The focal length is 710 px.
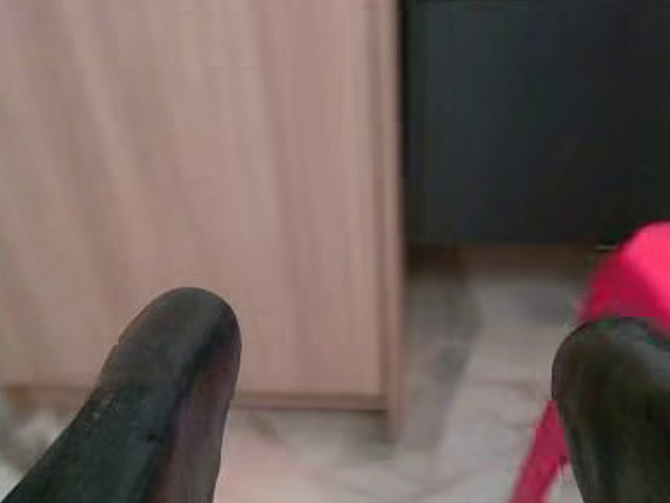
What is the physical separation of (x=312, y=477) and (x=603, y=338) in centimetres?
89.2

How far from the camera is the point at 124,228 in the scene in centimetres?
82.7

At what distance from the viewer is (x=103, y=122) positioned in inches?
29.66

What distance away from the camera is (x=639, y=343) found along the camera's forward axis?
0.280 ft

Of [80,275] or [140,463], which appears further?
[80,275]

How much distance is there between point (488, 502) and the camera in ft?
2.884

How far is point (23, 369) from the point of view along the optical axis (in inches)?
38.32

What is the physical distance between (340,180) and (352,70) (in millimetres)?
119

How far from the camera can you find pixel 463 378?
108.1 cm

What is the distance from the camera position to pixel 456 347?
45.19 inches

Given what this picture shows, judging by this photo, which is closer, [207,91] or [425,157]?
[207,91]

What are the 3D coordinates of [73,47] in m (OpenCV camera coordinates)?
(-0.254, -0.197, 0.711)

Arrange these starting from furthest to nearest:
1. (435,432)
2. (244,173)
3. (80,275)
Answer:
1. (435,432)
2. (80,275)
3. (244,173)

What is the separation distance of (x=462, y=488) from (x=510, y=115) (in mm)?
478

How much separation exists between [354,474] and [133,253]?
1.335 ft

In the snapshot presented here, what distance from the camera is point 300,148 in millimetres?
744

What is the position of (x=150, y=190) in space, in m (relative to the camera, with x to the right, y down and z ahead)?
(-0.203, -0.066, 0.794)

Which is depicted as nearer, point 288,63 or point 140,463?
point 140,463

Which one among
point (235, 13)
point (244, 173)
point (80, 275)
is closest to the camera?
point (235, 13)

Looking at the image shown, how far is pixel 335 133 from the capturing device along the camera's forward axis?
2.395ft

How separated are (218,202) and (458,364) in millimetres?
510

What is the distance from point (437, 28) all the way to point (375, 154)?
194 millimetres

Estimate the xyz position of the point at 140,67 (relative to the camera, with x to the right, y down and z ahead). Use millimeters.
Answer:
(-191, -180, 714)
